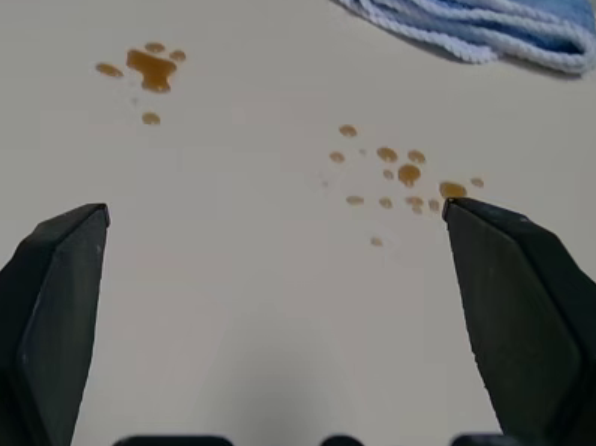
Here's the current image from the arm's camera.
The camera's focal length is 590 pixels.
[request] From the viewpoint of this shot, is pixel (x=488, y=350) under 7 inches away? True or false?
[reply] True.
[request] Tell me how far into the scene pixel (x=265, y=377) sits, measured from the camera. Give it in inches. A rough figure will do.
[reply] The camera is 8 inches from pixel (x=265, y=377).
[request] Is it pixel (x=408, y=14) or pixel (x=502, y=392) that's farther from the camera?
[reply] Pixel (x=408, y=14), it's more distant.
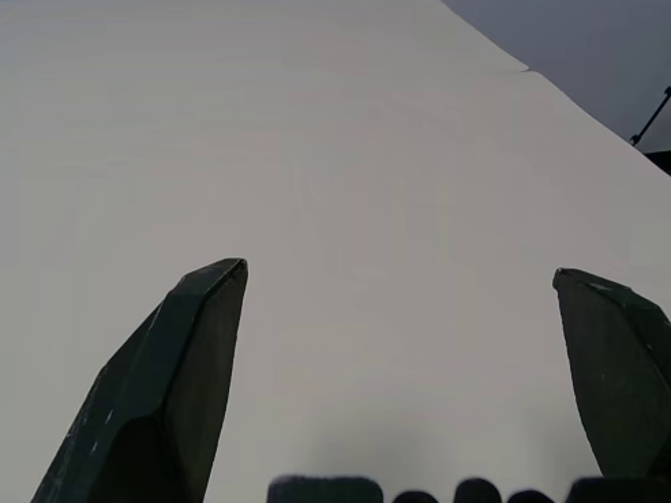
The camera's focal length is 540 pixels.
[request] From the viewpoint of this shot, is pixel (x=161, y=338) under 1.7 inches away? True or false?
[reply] False.
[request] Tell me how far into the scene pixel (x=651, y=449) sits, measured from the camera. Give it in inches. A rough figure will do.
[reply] The camera is 3 inches from pixel (x=651, y=449).
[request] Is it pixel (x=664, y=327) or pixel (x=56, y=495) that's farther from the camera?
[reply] Pixel (x=664, y=327), it's more distant.
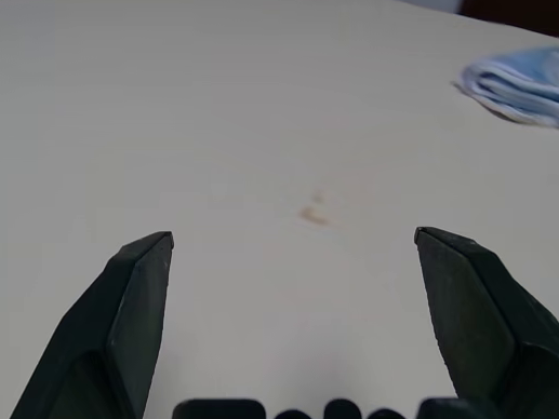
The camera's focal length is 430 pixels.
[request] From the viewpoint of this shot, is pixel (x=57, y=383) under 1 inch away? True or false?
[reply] False.
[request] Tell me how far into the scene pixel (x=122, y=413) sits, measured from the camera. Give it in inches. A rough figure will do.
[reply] The camera is 3 inches from pixel (x=122, y=413).
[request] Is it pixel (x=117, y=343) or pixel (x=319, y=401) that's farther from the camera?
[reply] Pixel (x=319, y=401), it's more distant.
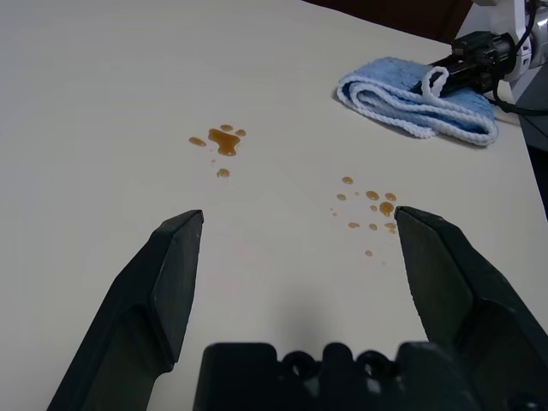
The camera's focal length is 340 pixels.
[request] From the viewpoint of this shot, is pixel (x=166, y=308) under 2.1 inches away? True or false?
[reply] False.
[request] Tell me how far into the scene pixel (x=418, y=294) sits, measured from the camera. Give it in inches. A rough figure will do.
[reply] The camera is 4 inches from pixel (x=418, y=294).
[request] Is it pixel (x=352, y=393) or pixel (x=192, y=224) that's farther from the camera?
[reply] Pixel (x=192, y=224), it's more distant.
